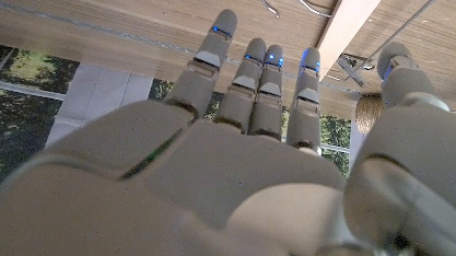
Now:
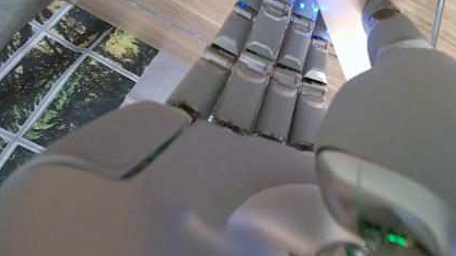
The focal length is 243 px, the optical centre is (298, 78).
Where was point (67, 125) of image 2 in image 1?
out of view
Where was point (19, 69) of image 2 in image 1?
out of view
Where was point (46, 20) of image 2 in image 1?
out of view
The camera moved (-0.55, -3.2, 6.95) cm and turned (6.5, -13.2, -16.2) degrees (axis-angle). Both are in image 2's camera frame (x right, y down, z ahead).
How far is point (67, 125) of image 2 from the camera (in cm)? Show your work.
In image 1: out of view, so can't triangulate
Depth ~ 52.3 cm
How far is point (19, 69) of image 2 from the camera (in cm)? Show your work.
In image 1: out of view, so can't triangulate
Depth ~ 51.7 cm
